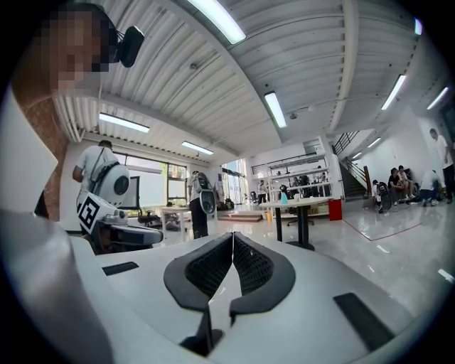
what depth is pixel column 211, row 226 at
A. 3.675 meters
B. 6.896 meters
A.
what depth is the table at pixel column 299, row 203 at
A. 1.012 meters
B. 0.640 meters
A.
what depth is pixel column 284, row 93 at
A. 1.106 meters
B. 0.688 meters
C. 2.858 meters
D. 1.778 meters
D.
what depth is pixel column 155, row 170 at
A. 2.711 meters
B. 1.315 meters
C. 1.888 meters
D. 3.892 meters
D.
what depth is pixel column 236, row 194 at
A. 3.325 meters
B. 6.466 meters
B.
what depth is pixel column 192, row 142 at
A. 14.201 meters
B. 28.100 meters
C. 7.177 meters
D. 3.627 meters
D.
